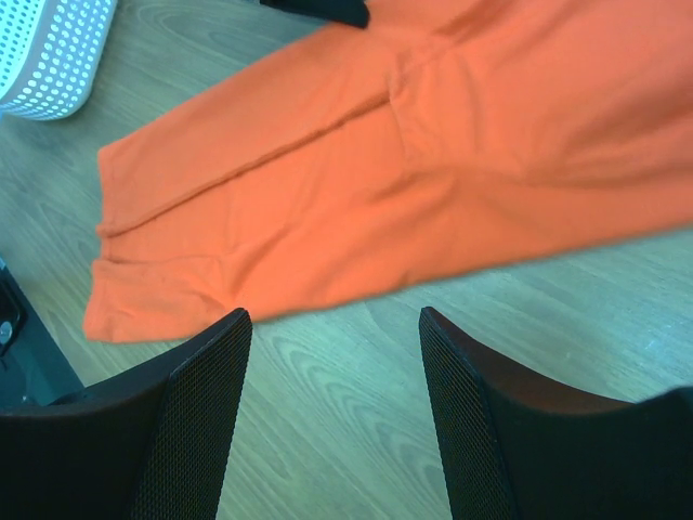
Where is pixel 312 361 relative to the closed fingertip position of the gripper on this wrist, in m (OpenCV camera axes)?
(-0.022, 0.055, 0.176)

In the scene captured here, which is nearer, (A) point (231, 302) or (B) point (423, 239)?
(B) point (423, 239)

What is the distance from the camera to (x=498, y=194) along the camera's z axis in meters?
0.27

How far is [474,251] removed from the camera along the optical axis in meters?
0.28

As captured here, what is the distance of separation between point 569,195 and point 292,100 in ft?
0.79

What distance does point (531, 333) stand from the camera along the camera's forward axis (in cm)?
25.6

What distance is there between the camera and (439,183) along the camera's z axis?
11.70 inches

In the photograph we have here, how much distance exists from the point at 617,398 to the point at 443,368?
0.564 ft

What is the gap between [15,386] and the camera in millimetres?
519

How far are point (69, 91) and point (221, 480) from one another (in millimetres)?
583

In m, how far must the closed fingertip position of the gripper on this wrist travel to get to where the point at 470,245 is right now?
0.16

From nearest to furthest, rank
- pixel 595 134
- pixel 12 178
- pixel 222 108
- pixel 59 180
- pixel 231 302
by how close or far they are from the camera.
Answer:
pixel 595 134
pixel 231 302
pixel 222 108
pixel 59 180
pixel 12 178

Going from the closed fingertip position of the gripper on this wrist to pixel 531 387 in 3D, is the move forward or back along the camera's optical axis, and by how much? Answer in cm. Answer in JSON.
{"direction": "back", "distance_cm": 7.0}

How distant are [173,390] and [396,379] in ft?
0.73

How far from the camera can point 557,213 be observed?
0.25m

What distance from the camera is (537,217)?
0.26 meters

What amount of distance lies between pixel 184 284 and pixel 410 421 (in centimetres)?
24.7

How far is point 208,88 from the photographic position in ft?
1.44

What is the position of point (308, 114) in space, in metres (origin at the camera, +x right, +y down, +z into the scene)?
(-0.035, -0.127, 0.364)

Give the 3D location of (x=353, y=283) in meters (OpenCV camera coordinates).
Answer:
(0.004, 0.015, 0.319)

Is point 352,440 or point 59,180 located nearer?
point 352,440

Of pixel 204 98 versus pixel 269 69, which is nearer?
pixel 269 69

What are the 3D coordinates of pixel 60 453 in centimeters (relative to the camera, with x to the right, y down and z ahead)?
(-3.7, 2.4, 5.4)

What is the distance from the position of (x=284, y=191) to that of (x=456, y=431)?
0.29 meters

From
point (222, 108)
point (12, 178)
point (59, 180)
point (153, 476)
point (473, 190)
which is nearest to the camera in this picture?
point (153, 476)

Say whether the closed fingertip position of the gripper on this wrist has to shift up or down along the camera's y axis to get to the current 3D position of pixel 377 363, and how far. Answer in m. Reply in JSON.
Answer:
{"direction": "down", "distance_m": 0.051}

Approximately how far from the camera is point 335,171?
0.34 meters
